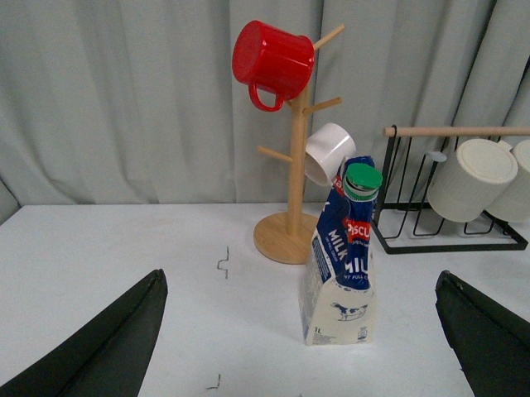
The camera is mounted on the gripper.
(1) Suppose a hand passes sideways just in front of the lens, blocking the green cap at pixel (x=363, y=179) later than the cup. From which side, right or left, did it enter?
Solution: left
(2) If you're looking at the green cap at pixel (x=363, y=179) in the image and want to look at the cup next, which way do you shift your gaze, right or left?
Solution: left
(3) In a coordinate system for this image where y increases upward, would the wooden mug tree get a higher y value than the cup?
Solution: no
(4) Suppose someone stood far beyond both objects, looking straight back toward the camera. Which would be nearer to them, the wooden mug tree or the cup?
Solution: the wooden mug tree
(5) In a nearest-first ordering of the wooden mug tree and the cup by distance from the camera, would placing the cup first be correct or wrong?
Solution: correct
